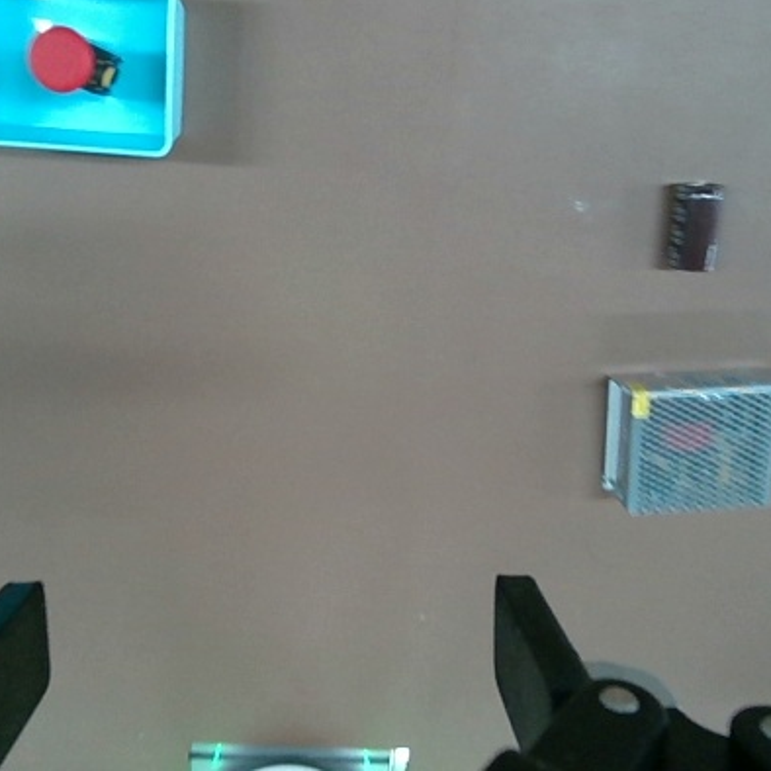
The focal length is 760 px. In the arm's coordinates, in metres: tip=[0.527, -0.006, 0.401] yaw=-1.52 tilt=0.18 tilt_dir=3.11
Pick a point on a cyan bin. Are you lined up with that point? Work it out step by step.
Cyan bin: pixel (53, 134)
Where the gripper would land: (316, 247)
Offset right in the image ≈ -0.174 m
Offset up in the image ≈ 0.087 m
Image right, in the arm's axes = (cos(yaw), sin(yaw)) = (cos(-1.52), sin(-1.52)) = (0.051, -0.999)
Image up, in the arm's axes = (-sin(yaw), cos(yaw)) = (0.999, 0.051)
Move = offset right × image right + offset up × image up = -0.174 × (0.051, -0.999) + 0.087 × (0.999, 0.051) = (0.078, 0.178) m
New position = tip + move = (0.527, -0.006) + (0.078, 0.178) = (0.605, 0.172) m
Length of the move = √(0.078² + 0.178²) = 0.194 m
Lined up (within 0.02 m)? 0.194 ≥ 0.02, so no
